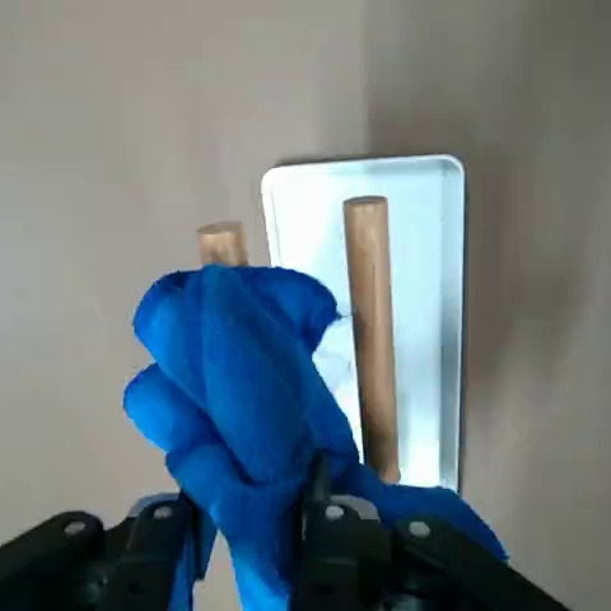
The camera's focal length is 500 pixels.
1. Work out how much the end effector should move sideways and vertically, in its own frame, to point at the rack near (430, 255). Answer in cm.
8.1 cm to the right, 6.7 cm up.
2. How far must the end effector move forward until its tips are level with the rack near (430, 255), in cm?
Approximately 11.3 cm.
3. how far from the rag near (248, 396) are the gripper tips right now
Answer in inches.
Approximately 1.9 in.
